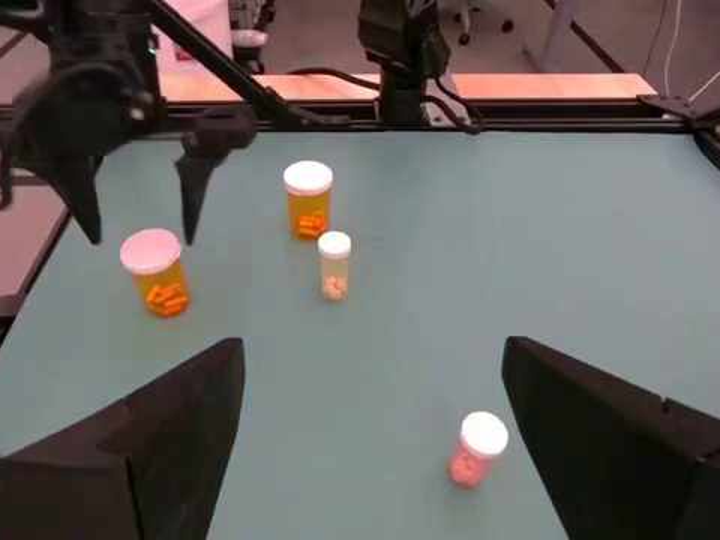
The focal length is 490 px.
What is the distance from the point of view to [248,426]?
34.2 cm

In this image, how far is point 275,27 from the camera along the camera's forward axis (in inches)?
116.36

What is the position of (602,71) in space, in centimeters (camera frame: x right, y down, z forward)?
(128.4, -105.7, 265.9)

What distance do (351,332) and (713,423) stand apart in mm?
339

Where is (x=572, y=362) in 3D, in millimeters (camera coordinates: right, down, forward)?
(39, 17, 92)

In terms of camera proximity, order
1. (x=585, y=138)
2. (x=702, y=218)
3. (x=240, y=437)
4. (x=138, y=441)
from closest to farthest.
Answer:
(x=138, y=441) < (x=240, y=437) < (x=702, y=218) < (x=585, y=138)

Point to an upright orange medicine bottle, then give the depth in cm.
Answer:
[152, 270], 36.1 cm

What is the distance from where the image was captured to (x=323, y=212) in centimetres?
45.7

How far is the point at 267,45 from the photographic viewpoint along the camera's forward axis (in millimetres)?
2766

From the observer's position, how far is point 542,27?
3.03m

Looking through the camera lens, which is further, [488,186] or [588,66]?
[588,66]

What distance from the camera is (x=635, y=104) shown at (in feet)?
2.14

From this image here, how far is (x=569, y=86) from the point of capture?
70.4cm

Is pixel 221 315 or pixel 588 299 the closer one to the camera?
pixel 221 315

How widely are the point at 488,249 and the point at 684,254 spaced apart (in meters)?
0.19

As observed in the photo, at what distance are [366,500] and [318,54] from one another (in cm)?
275.6

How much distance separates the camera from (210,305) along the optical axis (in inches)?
16.25

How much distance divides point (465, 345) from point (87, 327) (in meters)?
0.31
